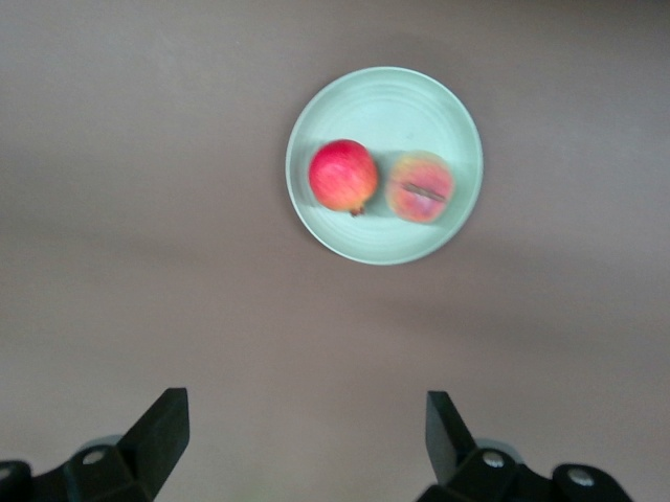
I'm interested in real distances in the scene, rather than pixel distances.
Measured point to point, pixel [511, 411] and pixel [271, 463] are 0.36 m apart.
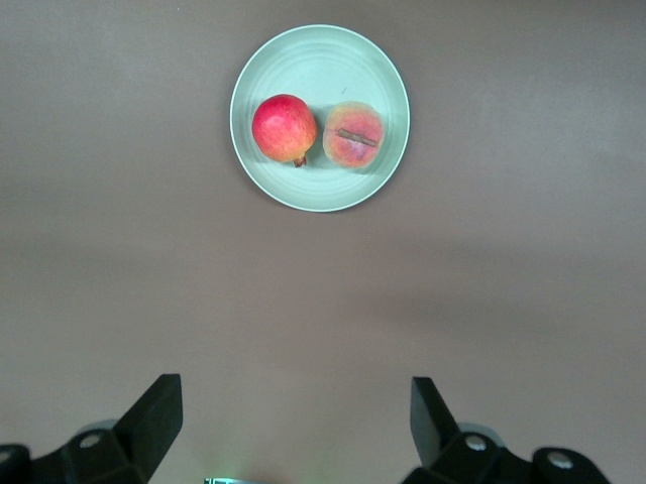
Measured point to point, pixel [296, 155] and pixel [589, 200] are 0.41 m apart.
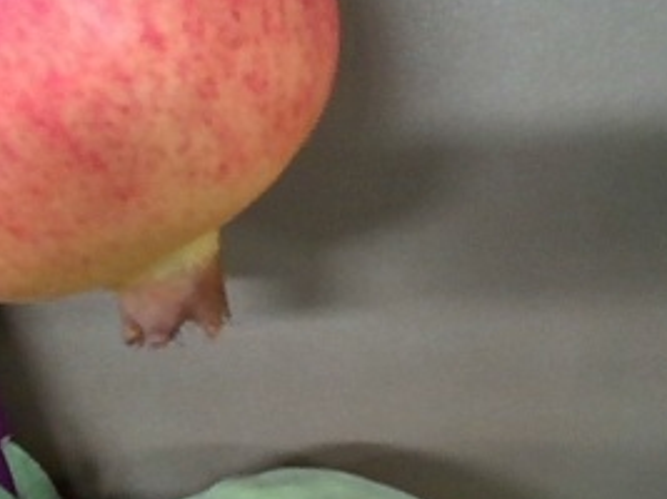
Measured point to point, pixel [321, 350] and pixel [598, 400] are 0.05 m apart.
